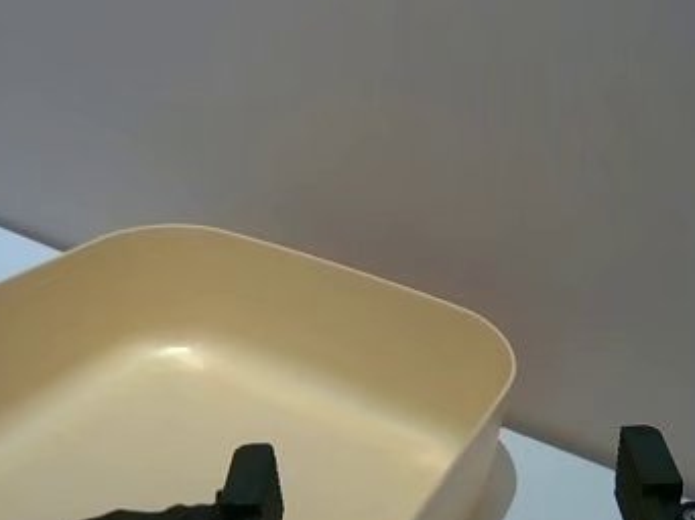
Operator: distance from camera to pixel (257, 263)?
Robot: Depth: 45.7 centimetres.
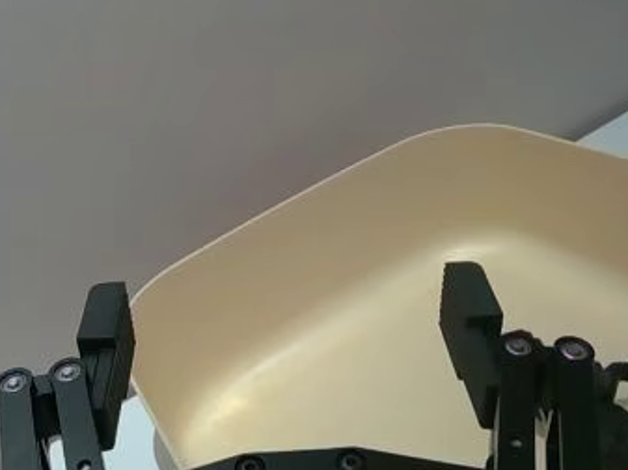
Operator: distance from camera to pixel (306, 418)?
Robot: Depth: 35.7 centimetres.
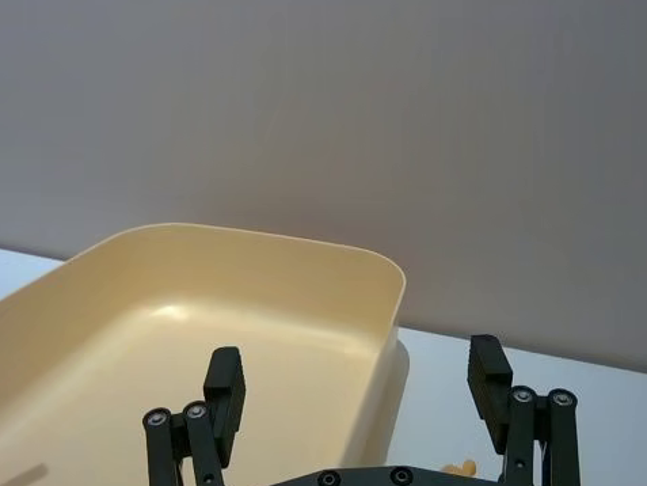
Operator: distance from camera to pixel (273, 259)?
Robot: Depth: 44.7 centimetres.
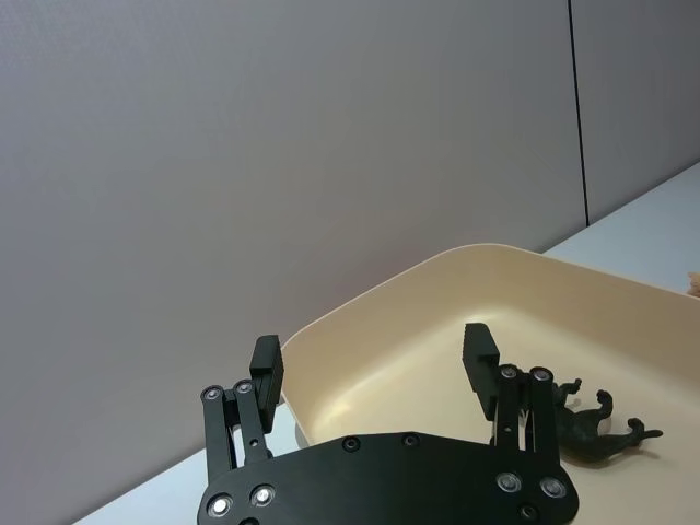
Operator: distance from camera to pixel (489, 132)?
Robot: Depth: 45.3 centimetres.
